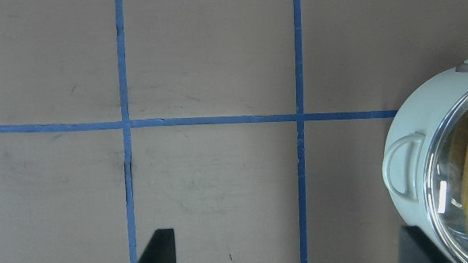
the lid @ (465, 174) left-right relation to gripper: right
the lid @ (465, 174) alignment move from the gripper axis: right 243 mm; down 58 mm
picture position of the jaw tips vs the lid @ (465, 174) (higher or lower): lower
